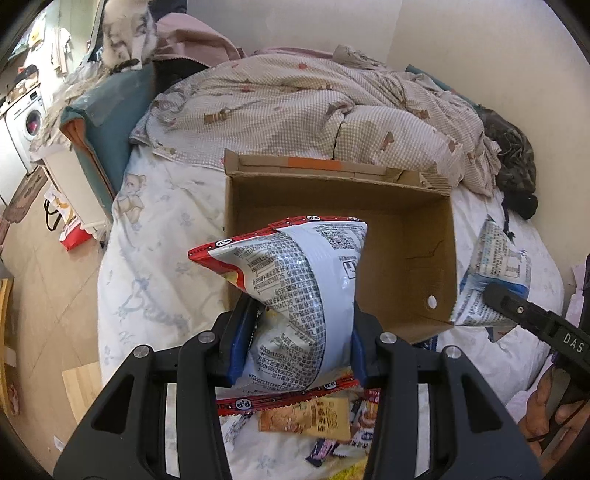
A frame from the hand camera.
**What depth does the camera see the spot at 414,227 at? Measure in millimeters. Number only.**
331

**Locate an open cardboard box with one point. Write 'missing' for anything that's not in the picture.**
401,237

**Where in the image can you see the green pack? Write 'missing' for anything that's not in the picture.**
missing

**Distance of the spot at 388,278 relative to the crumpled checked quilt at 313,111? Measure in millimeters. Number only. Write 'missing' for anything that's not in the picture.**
384

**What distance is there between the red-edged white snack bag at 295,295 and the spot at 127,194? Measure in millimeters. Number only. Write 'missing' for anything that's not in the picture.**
469

